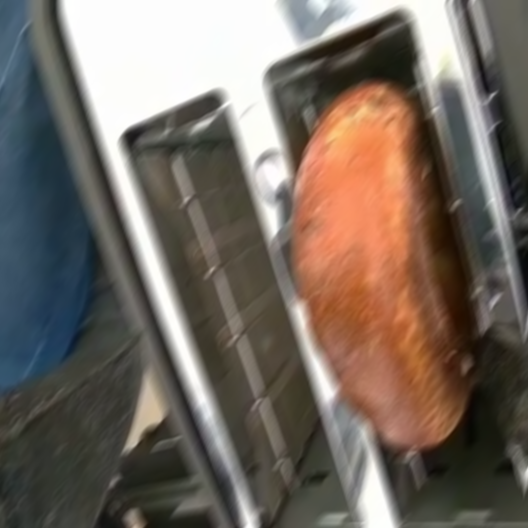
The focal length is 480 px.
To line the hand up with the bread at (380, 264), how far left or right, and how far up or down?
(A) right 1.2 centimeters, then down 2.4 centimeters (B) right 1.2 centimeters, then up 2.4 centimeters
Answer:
B
